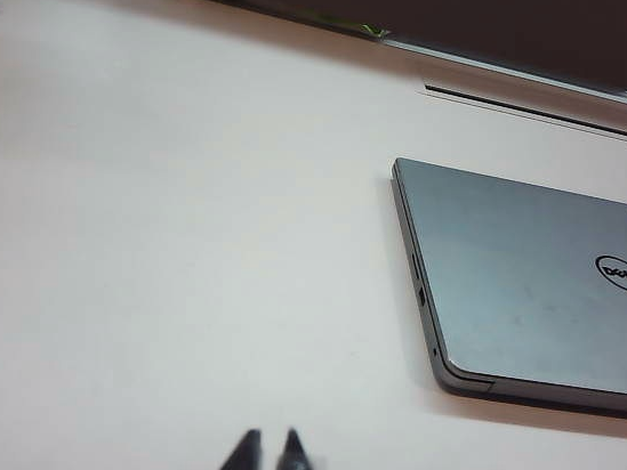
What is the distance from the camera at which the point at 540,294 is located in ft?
1.113

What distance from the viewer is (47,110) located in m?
0.414

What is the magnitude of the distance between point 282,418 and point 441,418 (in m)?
0.085

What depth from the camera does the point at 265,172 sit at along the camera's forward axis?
0.415 metres

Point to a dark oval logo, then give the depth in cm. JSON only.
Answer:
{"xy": [621, 275], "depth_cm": 37.9}

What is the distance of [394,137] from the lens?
0.520 metres

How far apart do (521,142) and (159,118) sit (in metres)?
0.390

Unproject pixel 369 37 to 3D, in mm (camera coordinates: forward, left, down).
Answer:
(745, -80, -283)

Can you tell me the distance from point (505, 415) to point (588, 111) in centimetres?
58.7

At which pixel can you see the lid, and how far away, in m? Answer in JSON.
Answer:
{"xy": [520, 277], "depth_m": 0.349}

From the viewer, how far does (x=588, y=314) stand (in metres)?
0.334

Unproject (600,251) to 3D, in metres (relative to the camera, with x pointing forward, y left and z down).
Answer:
(0.399, -0.222, 0.013)

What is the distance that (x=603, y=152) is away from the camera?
0.615 m

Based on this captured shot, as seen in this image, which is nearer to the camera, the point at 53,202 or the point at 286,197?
the point at 53,202

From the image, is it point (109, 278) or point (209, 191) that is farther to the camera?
point (209, 191)

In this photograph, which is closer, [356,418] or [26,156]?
[356,418]

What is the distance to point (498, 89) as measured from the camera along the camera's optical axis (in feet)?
2.308

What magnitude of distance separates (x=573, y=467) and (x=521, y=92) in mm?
573

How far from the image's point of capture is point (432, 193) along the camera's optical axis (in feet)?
1.348
